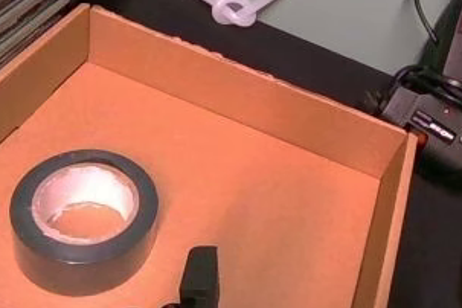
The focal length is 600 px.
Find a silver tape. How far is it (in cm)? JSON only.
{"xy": [58, 261], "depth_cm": 23.1}
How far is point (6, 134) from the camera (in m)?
0.298
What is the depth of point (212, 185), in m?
0.313
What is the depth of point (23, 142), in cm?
30.1
